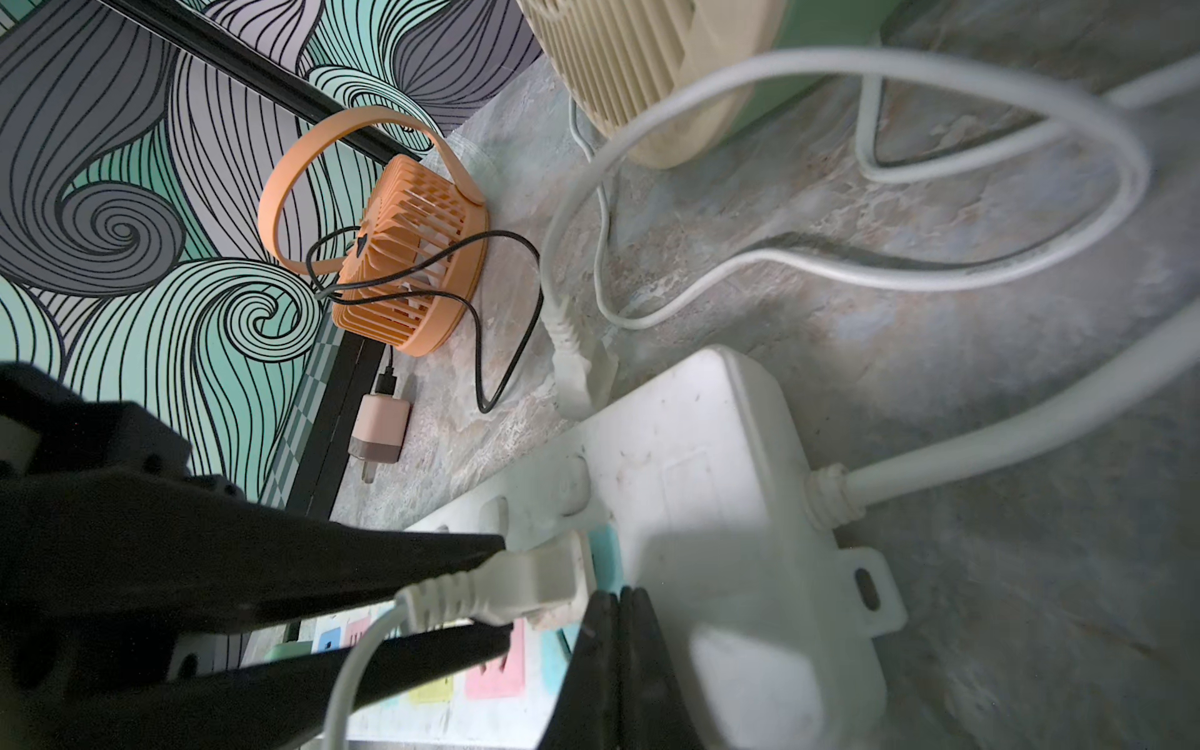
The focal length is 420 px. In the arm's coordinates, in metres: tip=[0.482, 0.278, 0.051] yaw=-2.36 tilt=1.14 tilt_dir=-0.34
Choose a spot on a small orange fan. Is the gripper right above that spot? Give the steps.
Small orange fan: pixel (422, 209)
Spot straight below the gripper: (612, 609)
Offset right in the image ~ -0.161 m
Offset up in the image ~ 0.225 m
Image right, in the arm's axes = (cos(yaw), sin(yaw)) = (cos(-2.36), sin(-2.36)) = (-0.710, -0.704)
Image up, in the arm's axes = (-sin(yaw), cos(yaw)) = (0.704, -0.710)
Move = offset right * image right + offset up * image up = -0.161 * (-0.710, -0.704) + 0.225 * (0.704, -0.710) = (0.273, -0.046) m
Goal = tip + move = (0.482, 0.278) + (0.273, -0.046) = (0.755, 0.232) m
Distance to move = sqrt(0.273**2 + (-0.046)**2) = 0.277 m
Lined up (within 0.02 m)? 0.277 >= 0.02, so no
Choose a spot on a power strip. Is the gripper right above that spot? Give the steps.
Power strip: pixel (685, 467)
Spot straight below the gripper: (612, 609)
Offset right in the image ~ 0.021 m
Offset up in the image ~ 0.027 m
Image right, in the arm's axes = (cos(yaw), sin(yaw)) = (cos(-2.36), sin(-2.36)) = (-0.710, -0.704)
Image up, in the arm's axes = (-sin(yaw), cos(yaw)) = (0.704, -0.710)
Move = offset right * image right + offset up * image up = 0.021 * (-0.710, -0.704) + 0.027 * (0.704, -0.710) = (0.004, -0.034) m
Goal = tip + move = (0.482, 0.278) + (0.004, -0.034) = (0.486, 0.244) m
Distance to move = sqrt(0.004**2 + (-0.034)**2) = 0.034 m
Lined up (within 0.02 m)? 0.034 >= 0.02, so no
